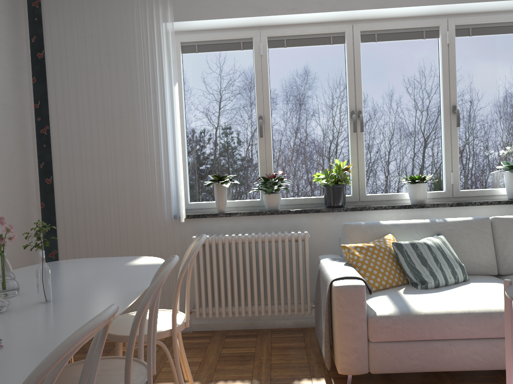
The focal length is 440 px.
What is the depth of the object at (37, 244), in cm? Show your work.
Edge pixels: (46, 223), (39, 302)
Physical size ≈ 28.4 cm
Size in the image = √((46 − 39)² + (302 − 223)²) = 79 px
Distance from the camera = focal length × physical size / size in the image = 440 × 28.4 / 79 = 158.2 cm
